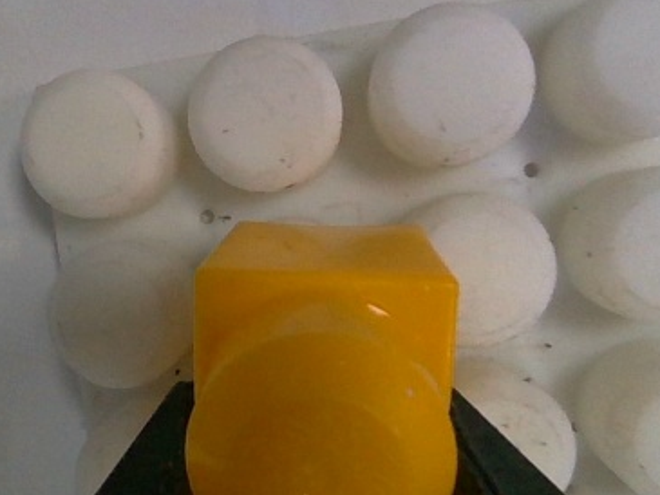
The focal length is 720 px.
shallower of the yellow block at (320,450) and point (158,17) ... The yellow block at (320,450).
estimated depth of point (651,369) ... 127 millimeters.
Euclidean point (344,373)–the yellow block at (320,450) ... 8 millimeters.
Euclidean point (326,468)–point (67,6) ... 119 millimeters.
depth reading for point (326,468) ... 70 millimeters.
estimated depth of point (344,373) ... 71 millimeters.
